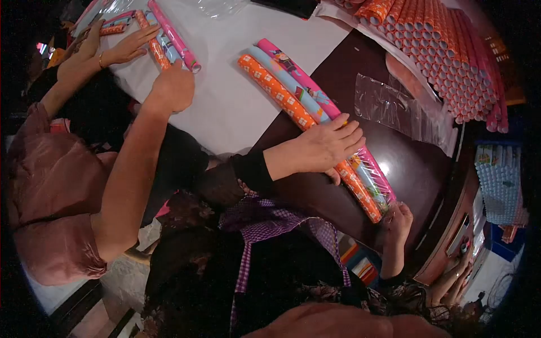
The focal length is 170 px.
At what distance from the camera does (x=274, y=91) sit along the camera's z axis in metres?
0.305

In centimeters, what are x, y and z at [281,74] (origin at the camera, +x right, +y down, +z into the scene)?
(2.1, -18.6, 30.1)

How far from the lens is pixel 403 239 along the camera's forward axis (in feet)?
0.919

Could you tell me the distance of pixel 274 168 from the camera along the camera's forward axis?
0.948ft

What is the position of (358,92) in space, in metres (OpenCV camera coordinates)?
(0.200, -0.174, 0.326)

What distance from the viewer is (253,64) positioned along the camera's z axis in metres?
0.295

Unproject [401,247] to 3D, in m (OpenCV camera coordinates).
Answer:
(0.299, 0.177, 0.277)

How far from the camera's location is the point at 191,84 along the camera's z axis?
28.7 cm

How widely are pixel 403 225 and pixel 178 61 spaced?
59.6 centimetres

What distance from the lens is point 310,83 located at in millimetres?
301

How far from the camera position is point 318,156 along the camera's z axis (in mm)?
290

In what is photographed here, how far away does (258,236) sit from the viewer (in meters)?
0.273

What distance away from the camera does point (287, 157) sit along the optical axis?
0.290m
